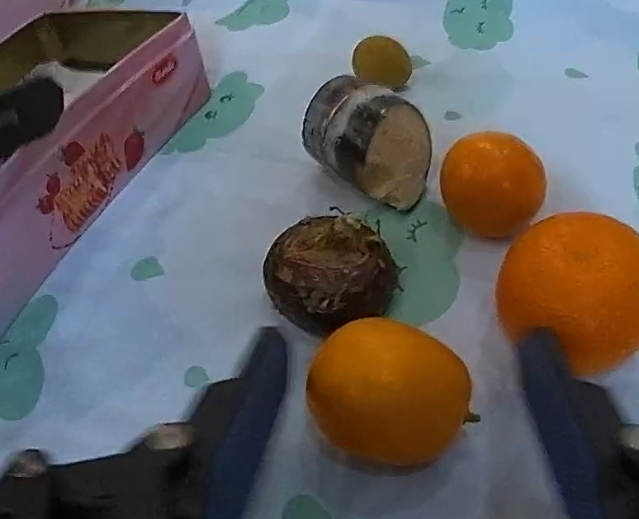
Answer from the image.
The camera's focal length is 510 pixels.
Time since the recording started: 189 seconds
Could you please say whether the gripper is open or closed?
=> The gripper is open, with its fingers spread apart.
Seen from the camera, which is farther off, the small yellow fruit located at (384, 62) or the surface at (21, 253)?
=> the small yellow fruit located at (384, 62)
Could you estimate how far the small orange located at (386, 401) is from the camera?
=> 102 millimetres
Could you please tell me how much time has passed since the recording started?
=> 189 seconds have passed since the recording started.
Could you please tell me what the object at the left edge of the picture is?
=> It is a pink box with pictures of strawberries on its side.
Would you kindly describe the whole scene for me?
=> Several round fruits and other produce are spread over a white cloth with a green cartoon pattern, including orange fruits, a dark brown bulb-like item and a cut cylindrical piece. A pink box stands on the left. Two dark gripper fingers reach in from the bottom of the picture.
